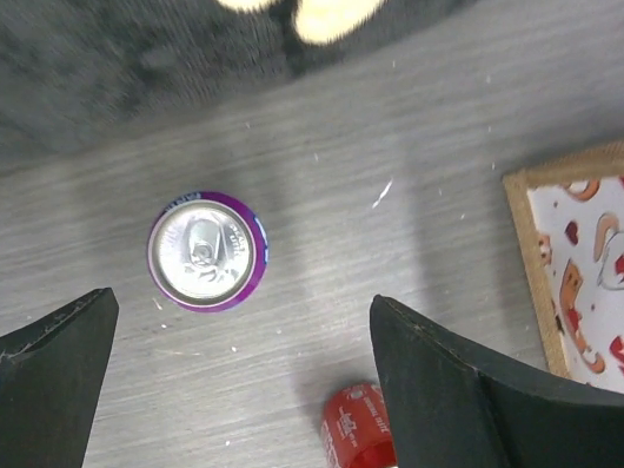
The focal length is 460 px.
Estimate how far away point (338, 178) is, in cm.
34.0
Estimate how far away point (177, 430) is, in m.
0.35
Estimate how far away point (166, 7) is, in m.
0.16
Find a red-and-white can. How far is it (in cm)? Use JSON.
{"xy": [357, 439], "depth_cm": 26.3}
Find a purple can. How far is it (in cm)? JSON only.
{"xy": [207, 250], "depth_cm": 23.2}
